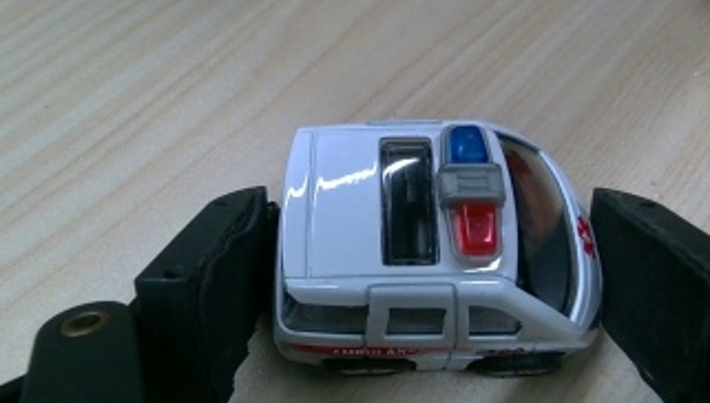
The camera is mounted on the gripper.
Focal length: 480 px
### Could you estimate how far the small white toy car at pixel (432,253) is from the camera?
About 7.4 cm.

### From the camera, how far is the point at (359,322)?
7.7 cm from the camera.

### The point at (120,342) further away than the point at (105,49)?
No

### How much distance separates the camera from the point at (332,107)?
Its depth is about 12.7 cm.

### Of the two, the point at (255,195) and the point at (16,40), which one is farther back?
The point at (16,40) sits farther back.

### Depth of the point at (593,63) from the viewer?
I'd say 12.7 cm.

